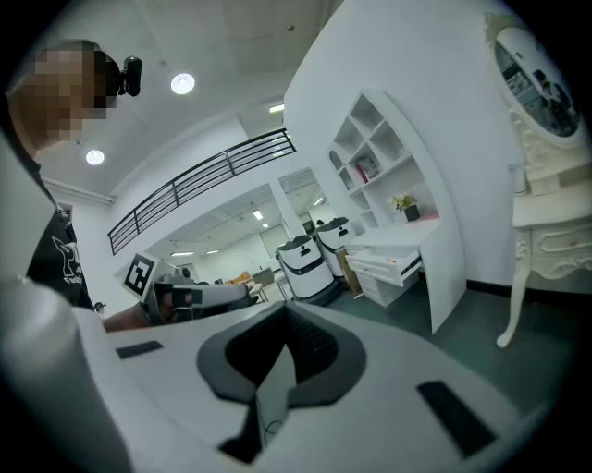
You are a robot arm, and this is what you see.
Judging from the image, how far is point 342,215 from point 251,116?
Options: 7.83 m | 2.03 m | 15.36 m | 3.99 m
3.99 m
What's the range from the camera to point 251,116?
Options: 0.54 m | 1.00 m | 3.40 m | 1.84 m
3.40 m
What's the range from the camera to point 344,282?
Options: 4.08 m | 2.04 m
2.04 m
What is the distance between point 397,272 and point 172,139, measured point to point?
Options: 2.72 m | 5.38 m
5.38 m
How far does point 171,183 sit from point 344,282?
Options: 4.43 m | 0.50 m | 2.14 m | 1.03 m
4.43 m
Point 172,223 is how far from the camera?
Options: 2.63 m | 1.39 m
2.63 m
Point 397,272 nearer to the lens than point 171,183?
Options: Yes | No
Yes
